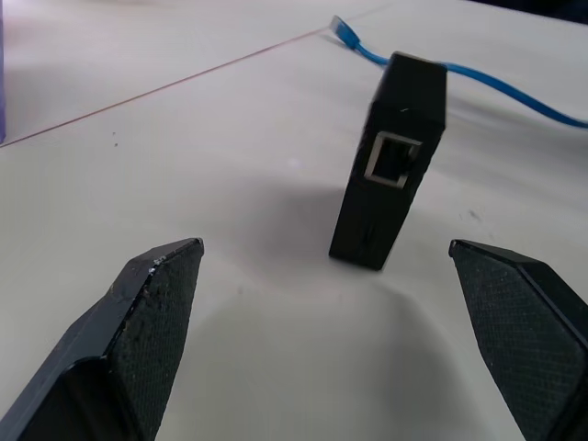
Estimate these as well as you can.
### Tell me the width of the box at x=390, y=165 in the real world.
2.0 centimetres

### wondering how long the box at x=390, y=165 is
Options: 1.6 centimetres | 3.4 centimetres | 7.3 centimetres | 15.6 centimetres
7.3 centimetres

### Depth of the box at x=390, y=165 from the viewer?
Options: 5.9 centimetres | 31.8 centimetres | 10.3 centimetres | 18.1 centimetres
10.3 centimetres

